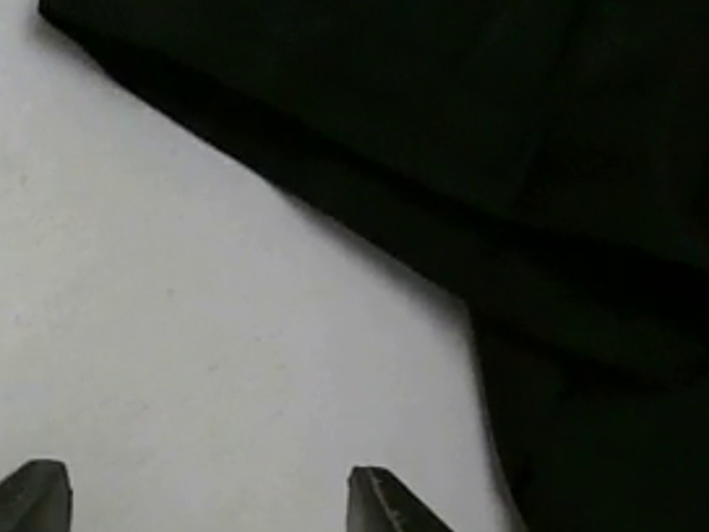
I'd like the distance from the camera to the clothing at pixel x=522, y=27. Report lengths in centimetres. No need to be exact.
About 35cm.

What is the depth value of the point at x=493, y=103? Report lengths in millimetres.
Looks like 342mm.

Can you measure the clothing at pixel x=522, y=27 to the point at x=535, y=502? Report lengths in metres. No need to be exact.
About 0.16m apart.

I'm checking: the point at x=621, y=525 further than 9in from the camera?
yes

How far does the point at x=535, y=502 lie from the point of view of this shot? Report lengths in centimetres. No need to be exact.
The point at x=535, y=502 sits about 35cm away.

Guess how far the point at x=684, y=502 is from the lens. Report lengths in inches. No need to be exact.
Maybe 15in.

